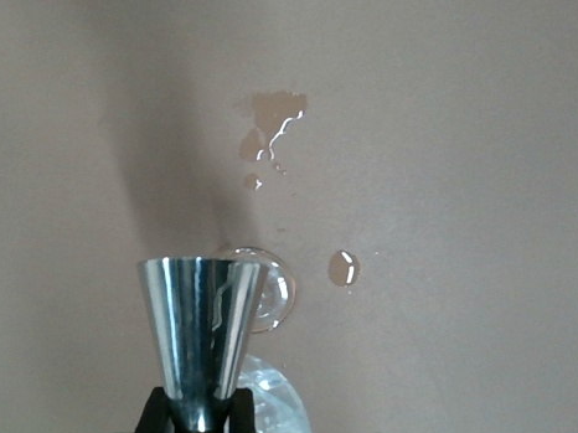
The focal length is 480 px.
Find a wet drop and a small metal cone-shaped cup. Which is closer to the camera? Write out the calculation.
Wet drop: pixel (344, 266), depth ≈ 33.3 cm
Small metal cone-shaped cup: pixel (204, 300), depth ≈ 13.2 cm
Depths: 13.2 < 33.3
Answer: small metal cone-shaped cup
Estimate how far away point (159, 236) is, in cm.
33.7
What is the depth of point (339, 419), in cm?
39.1
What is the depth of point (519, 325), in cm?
33.9
